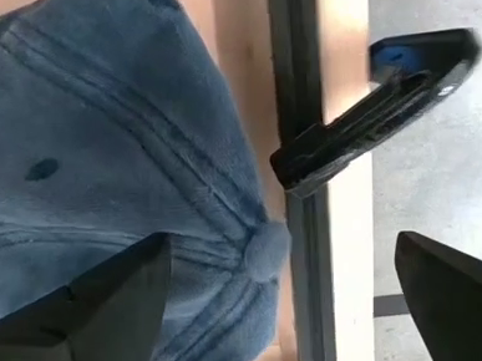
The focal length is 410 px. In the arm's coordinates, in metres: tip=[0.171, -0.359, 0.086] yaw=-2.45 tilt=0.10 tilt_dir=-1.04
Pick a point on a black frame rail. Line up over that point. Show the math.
Black frame rail: at (292, 66)
Going straight down, the gripper lands at: (275, 187)
Gap right in the image ≈ 0.007 m
Gap up in the image ≈ 0.048 m
Image right, in the arm's axes = (cos(yaw), sin(yaw)) = (cos(-2.45), sin(-2.45)) = (-0.770, -0.638)
Image up, in the arm's axes = (-sin(yaw), cos(yaw)) = (0.638, -0.770)
Move = gap right × image right + gap up × image up = 0.007 × (-0.770, -0.638) + 0.048 × (0.638, -0.770) = (0.025, -0.041) m
New position = tip + move = (0.171, -0.359) + (0.025, -0.041) = (0.196, -0.400) m
Length of the move = √(0.025² + (-0.041)²) = 0.048 m
Lined up before the move (within 0.02 m)? 0.048 ≥ 0.02, so no
